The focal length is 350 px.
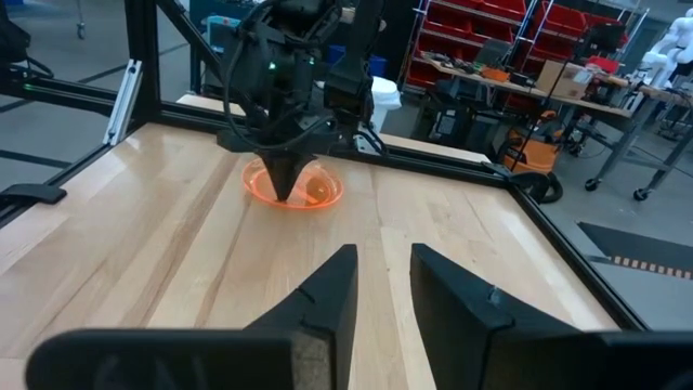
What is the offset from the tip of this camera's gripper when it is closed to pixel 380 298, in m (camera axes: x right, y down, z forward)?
(0.026, 0.094, 0.280)

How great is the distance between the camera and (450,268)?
87 mm

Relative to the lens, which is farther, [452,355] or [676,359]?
[452,355]

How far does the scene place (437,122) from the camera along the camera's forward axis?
282.0 cm

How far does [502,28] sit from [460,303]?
4.18m

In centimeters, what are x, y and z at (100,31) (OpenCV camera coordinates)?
(-262.8, -175.1, 368.2)

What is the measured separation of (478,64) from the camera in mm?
3084

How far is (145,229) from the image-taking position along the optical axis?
1.306 feet

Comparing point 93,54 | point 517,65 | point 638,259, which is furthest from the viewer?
point 517,65

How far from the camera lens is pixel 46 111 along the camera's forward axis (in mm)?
2219

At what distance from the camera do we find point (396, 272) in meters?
0.43

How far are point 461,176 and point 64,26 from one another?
4558mm

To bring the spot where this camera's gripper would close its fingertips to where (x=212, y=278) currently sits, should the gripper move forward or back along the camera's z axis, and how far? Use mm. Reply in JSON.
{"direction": "forward", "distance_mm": 251}

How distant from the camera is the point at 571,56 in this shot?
353.9 centimetres

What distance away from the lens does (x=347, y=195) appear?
56.3 centimetres

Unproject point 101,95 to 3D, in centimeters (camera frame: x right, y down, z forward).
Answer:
(-45.5, -18.7, 64.1)

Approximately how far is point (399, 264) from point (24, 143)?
7.699 ft

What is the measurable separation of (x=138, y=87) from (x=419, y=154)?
531mm

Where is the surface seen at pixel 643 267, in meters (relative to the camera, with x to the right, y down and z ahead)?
(1.929, 0.455, 2.266)

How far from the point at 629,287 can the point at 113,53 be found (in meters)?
4.42

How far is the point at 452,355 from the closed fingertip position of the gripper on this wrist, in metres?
0.04

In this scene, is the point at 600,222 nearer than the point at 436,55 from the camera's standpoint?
Yes

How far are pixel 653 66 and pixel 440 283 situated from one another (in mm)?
3785

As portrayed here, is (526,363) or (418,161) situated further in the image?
(418,161)

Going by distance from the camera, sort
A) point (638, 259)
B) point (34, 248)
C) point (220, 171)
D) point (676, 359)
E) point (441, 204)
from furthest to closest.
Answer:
point (638, 259), point (441, 204), point (220, 171), point (34, 248), point (676, 359)

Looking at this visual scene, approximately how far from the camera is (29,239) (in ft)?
1.15

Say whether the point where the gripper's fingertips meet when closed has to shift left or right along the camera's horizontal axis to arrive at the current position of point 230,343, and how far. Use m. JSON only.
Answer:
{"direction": "left", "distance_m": 0.022}
